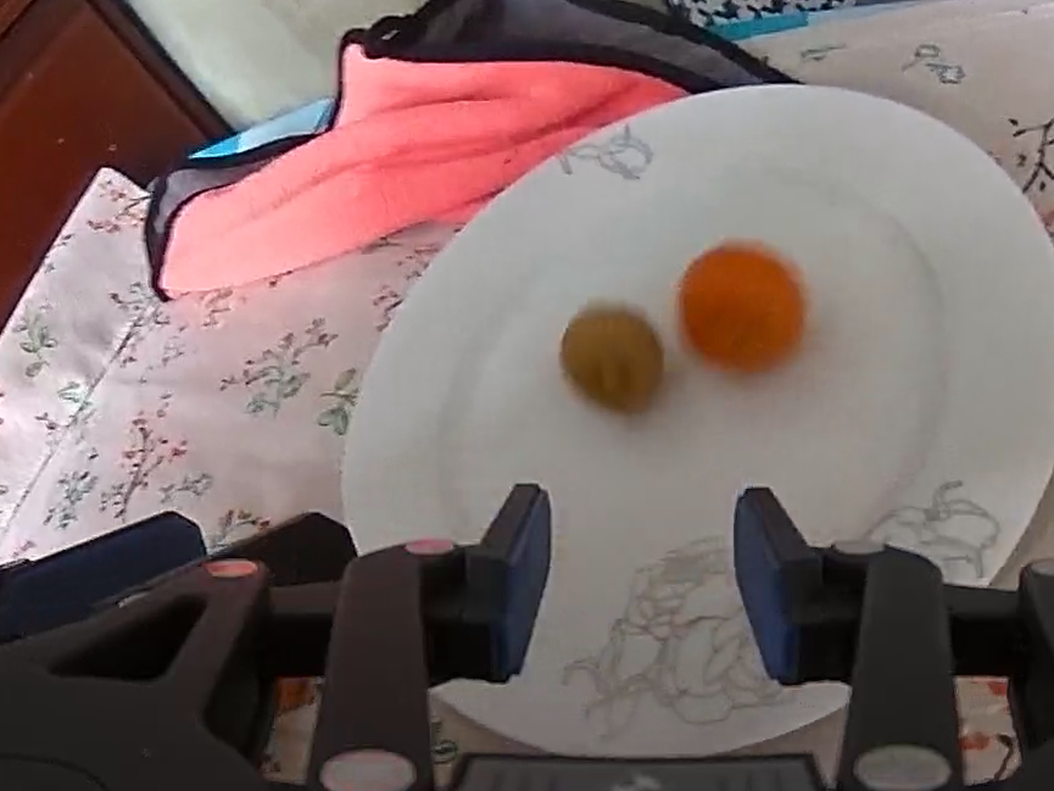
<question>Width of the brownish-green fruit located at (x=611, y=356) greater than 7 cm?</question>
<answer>no</answer>
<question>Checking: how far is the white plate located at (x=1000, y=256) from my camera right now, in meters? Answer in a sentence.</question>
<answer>The estimated depth of the white plate located at (x=1000, y=256) from the camera is 0.213 m.</answer>
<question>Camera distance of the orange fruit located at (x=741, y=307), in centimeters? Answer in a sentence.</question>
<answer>In camera coordinates, the orange fruit located at (x=741, y=307) has a depth of 23.1 cm.</answer>
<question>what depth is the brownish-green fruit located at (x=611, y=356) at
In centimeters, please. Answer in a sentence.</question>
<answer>From where the picture was taken, the brownish-green fruit located at (x=611, y=356) is about 22.9 cm away.</answer>
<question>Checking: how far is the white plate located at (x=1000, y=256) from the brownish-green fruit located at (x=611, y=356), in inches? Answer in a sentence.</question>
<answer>The segment joining the white plate located at (x=1000, y=256) and the brownish-green fruit located at (x=611, y=356) has a length of 4.0 in.</answer>
